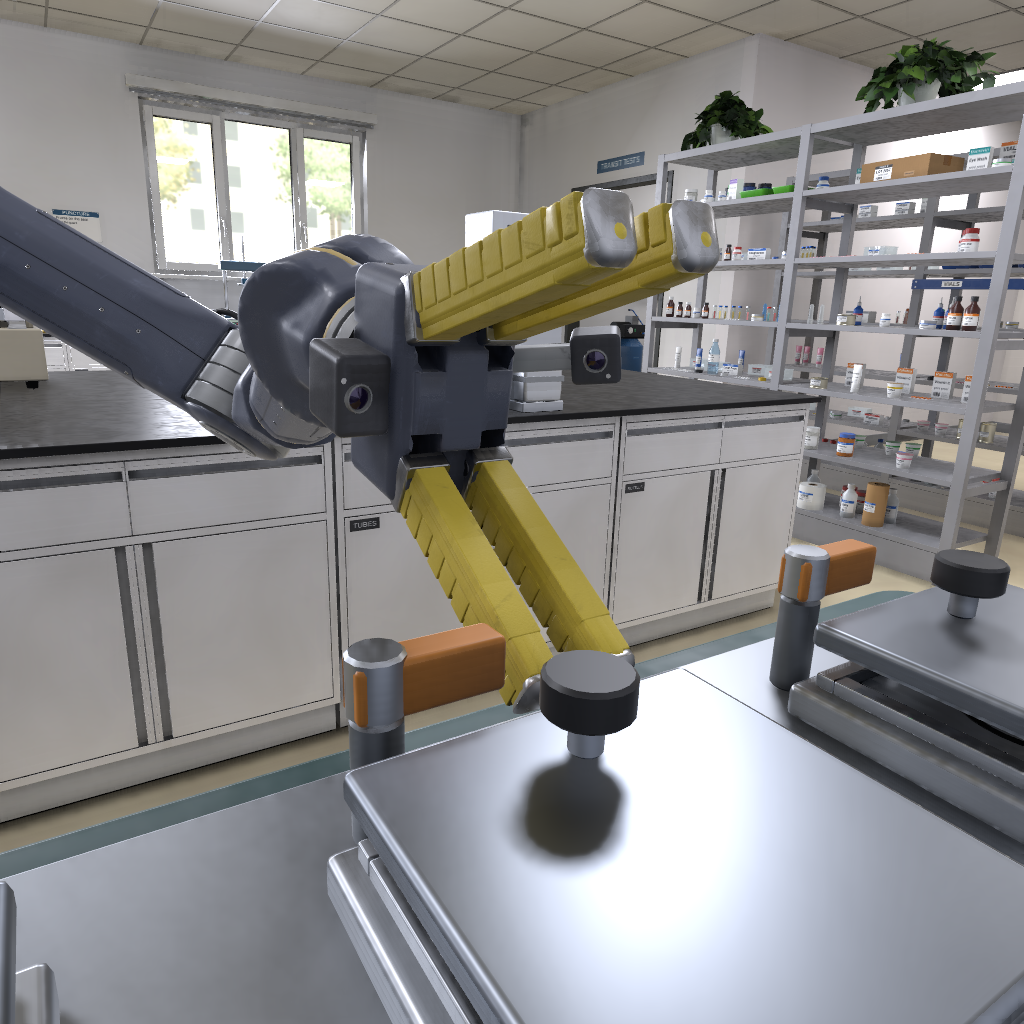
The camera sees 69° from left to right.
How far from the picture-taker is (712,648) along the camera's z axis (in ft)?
1.199

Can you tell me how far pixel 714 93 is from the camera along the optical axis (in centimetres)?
524.9

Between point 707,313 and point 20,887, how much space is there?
4.453 metres

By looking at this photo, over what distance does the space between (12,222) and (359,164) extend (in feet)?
21.813

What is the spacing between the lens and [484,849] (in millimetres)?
163

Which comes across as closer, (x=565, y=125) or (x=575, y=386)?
(x=575, y=386)

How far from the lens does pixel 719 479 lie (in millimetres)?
2565

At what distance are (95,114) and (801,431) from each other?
18.349ft

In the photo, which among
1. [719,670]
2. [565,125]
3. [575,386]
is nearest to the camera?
[719,670]

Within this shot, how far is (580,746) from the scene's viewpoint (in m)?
0.195

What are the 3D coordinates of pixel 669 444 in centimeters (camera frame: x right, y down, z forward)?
(50.8, -21.8, 239.6)

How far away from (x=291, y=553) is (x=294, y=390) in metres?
1.485

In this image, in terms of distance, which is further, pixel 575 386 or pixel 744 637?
pixel 575 386

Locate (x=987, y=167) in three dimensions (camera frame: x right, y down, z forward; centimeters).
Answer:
(198.4, -143.7, 310.0)

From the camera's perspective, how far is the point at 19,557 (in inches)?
59.22

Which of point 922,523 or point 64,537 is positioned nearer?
point 64,537

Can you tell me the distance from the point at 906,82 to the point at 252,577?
131.29 inches

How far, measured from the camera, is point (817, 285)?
531.8 centimetres

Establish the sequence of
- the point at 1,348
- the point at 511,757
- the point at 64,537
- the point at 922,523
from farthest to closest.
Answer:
the point at 922,523 > the point at 1,348 > the point at 64,537 > the point at 511,757

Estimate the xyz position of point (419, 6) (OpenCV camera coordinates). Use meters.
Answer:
(-0.575, -3.144, 4.622)

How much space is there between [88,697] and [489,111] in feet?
22.624

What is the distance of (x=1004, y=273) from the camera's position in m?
2.896

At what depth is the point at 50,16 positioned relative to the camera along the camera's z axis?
4.988 meters
